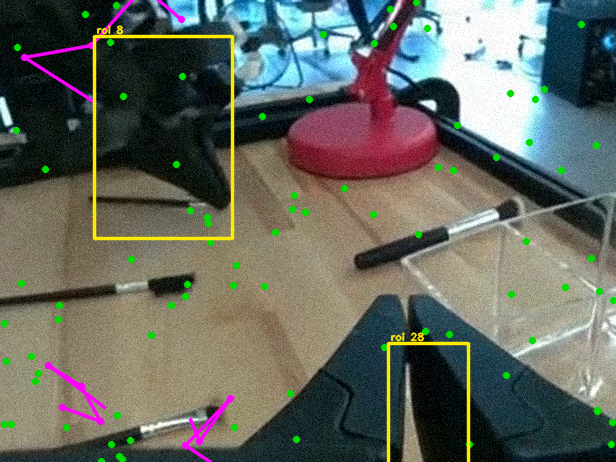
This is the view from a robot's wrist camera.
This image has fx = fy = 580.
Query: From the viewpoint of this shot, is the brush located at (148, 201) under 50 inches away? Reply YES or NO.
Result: YES
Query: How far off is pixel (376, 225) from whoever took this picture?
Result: Pixel (376, 225) sits about 17.4 inches away.
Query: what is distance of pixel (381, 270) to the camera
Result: Looks like 15.2 inches.
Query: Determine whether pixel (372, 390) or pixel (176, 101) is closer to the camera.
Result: Pixel (372, 390) is closer.
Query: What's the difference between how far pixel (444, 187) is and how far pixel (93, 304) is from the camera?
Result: 4.1 inches farther.
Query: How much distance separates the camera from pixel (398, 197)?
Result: The camera is 19.0 inches from pixel (398, 197).
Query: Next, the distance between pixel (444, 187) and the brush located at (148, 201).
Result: About 9.9 inches apart.
